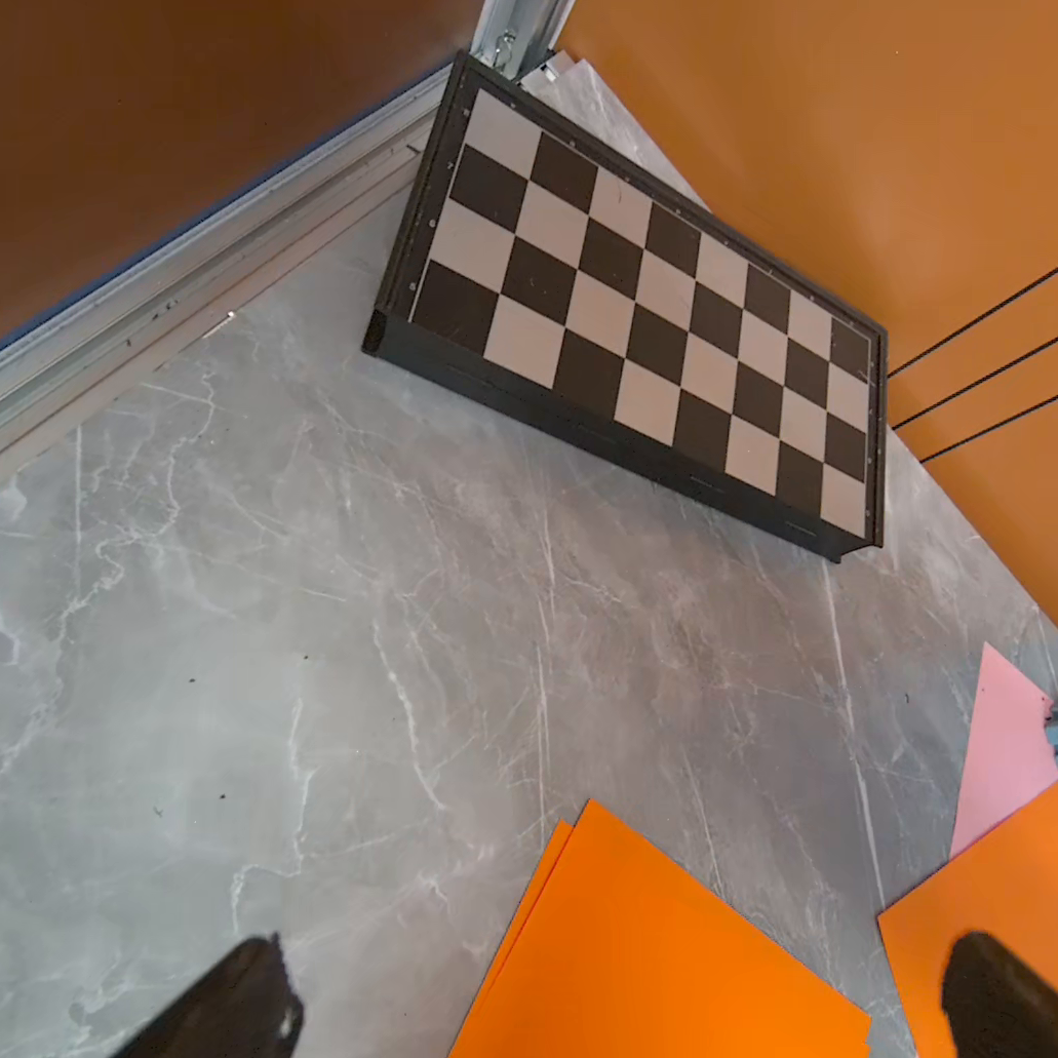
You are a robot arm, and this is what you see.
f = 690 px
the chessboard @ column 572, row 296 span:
31 centimeters
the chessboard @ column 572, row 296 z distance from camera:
36 centimeters
